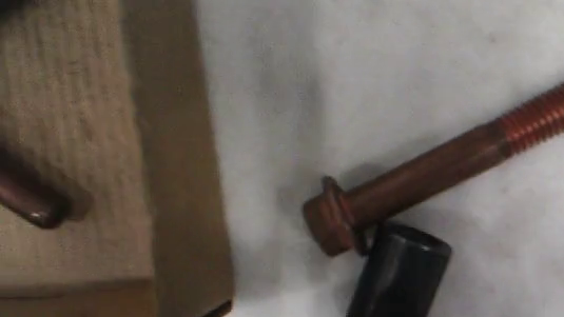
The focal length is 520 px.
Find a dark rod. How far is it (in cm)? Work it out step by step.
Position in the image: (31, 199)
Opposite edges: (10, 210), (38, 176)
Size in pixels = sqrt((38 - 10)^2 + (210 - 176)^2) = 44 px
True size: about 1.1 cm
Distance = focal length * true size / size in pixels = 520 * 1.1 / 44 = 13.0 cm
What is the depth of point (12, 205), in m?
0.14
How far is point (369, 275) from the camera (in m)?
0.12
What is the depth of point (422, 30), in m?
0.12
